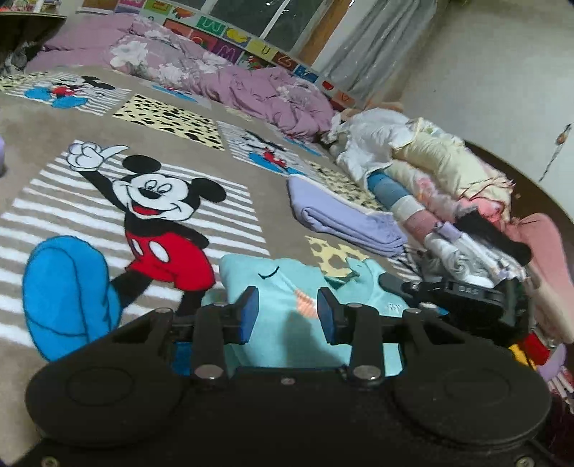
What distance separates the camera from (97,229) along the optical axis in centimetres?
19.8

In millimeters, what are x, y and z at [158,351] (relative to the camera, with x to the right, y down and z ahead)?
(-36, 34, 63)

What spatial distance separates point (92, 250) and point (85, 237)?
1.7cm

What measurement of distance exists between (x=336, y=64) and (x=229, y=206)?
1625 millimetres

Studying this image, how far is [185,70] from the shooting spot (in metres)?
0.984

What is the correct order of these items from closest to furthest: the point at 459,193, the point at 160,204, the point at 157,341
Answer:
the point at 157,341 → the point at 160,204 → the point at 459,193

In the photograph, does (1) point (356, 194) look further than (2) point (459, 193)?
Yes

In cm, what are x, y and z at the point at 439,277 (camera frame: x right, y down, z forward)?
(31.5, 9.6, 48.8)

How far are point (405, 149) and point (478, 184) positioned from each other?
0.324m

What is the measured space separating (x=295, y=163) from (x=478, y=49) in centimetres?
175.0

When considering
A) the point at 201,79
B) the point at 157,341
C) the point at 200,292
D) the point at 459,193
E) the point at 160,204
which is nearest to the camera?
the point at 157,341

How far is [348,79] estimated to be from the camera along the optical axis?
1.586m

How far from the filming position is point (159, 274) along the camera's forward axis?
0.203 m

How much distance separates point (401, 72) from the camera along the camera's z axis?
64.93 inches

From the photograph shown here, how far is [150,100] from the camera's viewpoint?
635 mm

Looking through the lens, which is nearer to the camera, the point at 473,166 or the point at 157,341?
the point at 157,341

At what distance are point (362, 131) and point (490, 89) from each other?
1017 mm

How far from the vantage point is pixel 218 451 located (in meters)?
0.036

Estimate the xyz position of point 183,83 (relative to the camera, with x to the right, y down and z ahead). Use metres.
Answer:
(-0.457, -0.640, 0.971)

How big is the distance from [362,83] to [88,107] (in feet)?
5.664

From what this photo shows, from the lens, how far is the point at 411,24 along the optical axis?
4.432 feet

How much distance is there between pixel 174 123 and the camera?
1.818ft

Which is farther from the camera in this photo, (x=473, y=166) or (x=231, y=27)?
(x=231, y=27)
